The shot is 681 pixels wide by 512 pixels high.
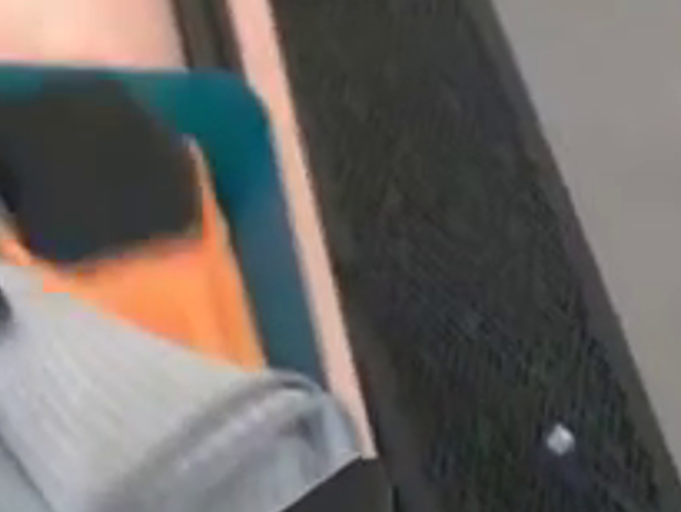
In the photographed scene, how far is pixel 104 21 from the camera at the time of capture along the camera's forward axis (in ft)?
1.60

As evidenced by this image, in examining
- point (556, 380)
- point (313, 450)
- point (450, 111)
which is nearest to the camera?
point (313, 450)

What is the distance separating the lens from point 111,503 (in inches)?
13.55

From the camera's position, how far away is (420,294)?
819mm

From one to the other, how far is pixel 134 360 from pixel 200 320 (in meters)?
0.03

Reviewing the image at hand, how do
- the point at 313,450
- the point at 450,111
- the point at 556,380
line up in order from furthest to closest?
the point at 450,111 > the point at 556,380 > the point at 313,450

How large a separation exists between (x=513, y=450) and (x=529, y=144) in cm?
28.5

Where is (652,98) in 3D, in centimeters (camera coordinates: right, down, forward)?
(56.2, -28.2, 188.3)

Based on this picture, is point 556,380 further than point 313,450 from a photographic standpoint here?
Yes

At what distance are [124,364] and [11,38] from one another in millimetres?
171

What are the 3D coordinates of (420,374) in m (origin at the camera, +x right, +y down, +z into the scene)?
(0.061, 0.088, 0.790)

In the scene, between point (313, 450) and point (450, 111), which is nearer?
point (313, 450)

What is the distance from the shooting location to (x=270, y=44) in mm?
503

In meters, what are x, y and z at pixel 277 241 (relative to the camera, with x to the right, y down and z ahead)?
(-0.022, -0.005, 0.407)

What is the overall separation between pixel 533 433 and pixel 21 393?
50.7 cm

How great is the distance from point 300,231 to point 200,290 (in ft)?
0.14

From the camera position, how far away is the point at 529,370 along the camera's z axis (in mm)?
820

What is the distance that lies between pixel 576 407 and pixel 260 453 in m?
0.51

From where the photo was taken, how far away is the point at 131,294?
39.2 cm

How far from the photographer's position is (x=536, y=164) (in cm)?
92.0

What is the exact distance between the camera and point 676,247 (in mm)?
1731

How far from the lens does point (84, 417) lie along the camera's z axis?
1.179 feet
